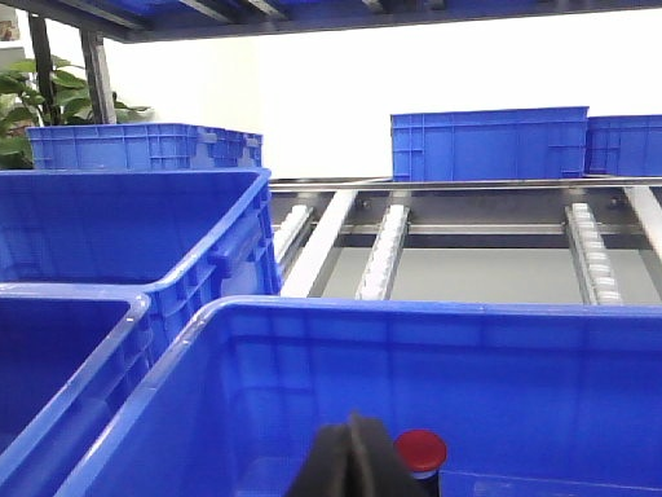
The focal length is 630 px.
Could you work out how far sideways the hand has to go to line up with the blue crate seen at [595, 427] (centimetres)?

18.8 cm to the right.

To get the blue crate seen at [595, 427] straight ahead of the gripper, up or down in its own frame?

Down.

